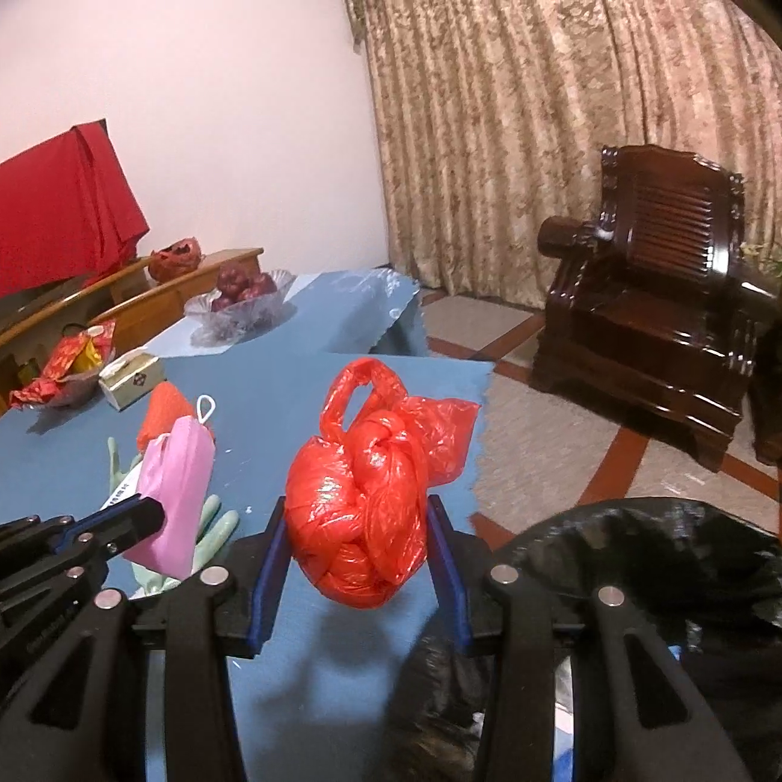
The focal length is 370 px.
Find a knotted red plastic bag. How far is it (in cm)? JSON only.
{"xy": [356, 487], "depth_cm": 10.8}
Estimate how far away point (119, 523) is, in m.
0.139
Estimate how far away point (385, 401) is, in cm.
13.7
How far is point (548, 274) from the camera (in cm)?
179.9
